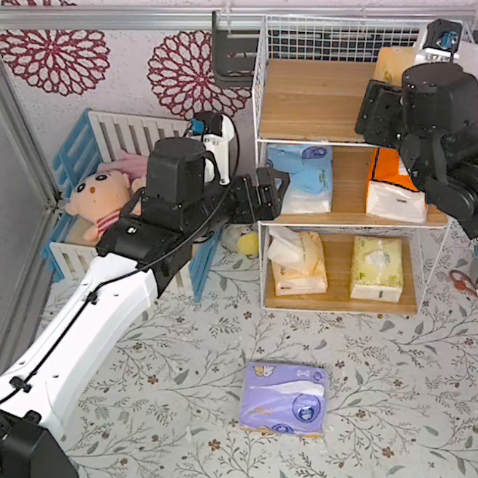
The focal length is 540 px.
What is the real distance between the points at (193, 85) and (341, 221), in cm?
44.6
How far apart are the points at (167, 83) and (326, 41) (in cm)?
38.4
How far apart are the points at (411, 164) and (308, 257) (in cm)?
50.1
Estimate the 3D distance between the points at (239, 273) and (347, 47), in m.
0.489
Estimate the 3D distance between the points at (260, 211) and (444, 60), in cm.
29.7
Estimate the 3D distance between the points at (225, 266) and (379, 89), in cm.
59.4
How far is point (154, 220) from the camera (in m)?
0.605
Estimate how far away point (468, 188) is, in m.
0.484
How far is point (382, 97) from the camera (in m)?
0.601
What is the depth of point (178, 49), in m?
1.019
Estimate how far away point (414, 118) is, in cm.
51.6
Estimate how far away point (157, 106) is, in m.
1.111
